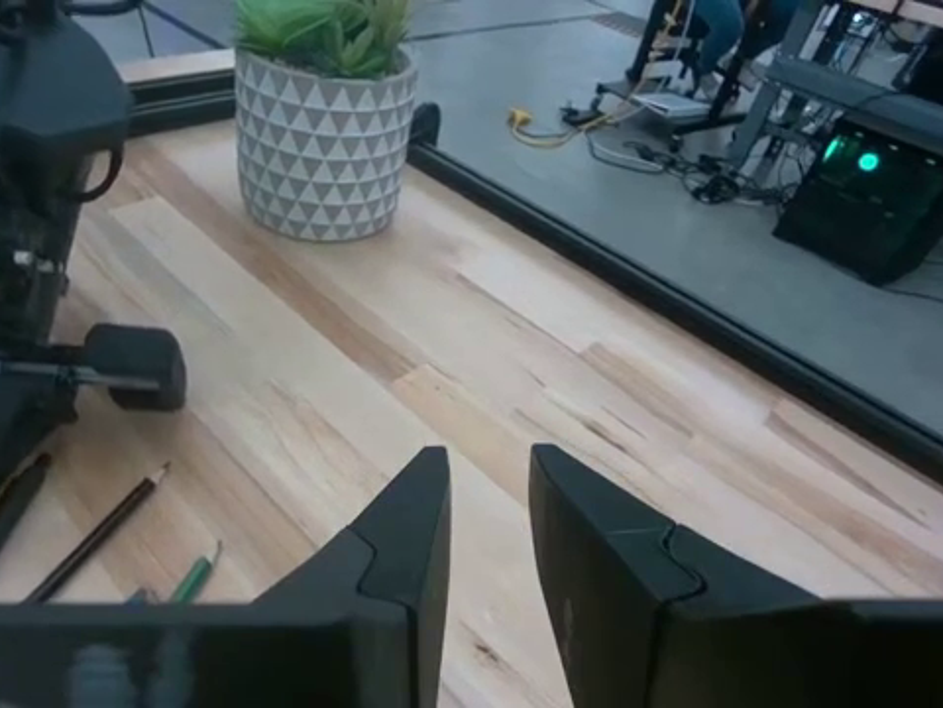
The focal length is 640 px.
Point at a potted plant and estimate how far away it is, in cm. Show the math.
Pixel: (323, 67)
Endpoints: (236, 120), (409, 120)
Size in the image = 409 - 236 = 173 px
Real size ≈ 12.6 cm
Depth = focal length * real size / size in the image = 640 * 12.6 / 173 = 46.6 cm
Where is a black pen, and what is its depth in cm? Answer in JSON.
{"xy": [4, 514], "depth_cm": 28.5}
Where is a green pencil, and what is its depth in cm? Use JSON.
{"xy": [201, 567], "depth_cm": 28.3}
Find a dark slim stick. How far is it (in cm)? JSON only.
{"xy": [132, 502], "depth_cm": 30.3}
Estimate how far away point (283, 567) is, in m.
0.294
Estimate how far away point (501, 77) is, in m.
3.673
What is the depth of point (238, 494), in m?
0.319
